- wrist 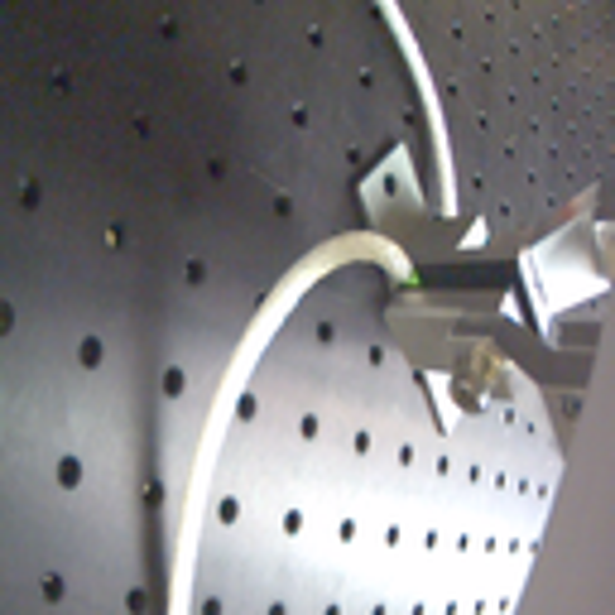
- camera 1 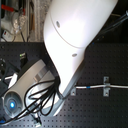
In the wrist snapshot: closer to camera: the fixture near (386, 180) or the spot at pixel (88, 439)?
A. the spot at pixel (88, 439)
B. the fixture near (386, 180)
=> A
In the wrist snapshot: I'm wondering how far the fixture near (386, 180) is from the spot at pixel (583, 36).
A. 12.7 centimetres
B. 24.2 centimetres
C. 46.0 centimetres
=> B
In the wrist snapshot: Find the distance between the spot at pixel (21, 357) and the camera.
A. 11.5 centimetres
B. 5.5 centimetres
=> A
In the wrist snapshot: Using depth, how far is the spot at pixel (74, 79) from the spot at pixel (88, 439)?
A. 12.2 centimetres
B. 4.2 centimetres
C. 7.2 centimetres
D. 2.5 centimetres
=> C
